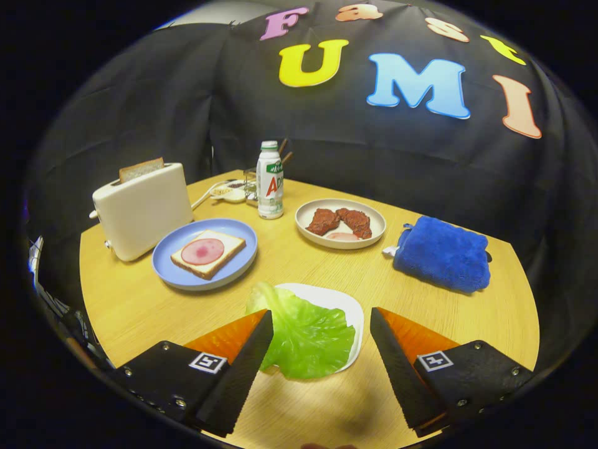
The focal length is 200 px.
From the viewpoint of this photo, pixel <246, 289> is 25.5 centimeters away.
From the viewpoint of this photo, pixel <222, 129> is 87.0 centimeters away.
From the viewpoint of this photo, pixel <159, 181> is 29.1 centimeters away.
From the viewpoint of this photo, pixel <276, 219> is 44.4 centimeters away.
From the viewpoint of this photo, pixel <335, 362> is 14.4 centimeters away.
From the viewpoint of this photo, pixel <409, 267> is 27.0 centimeters away.
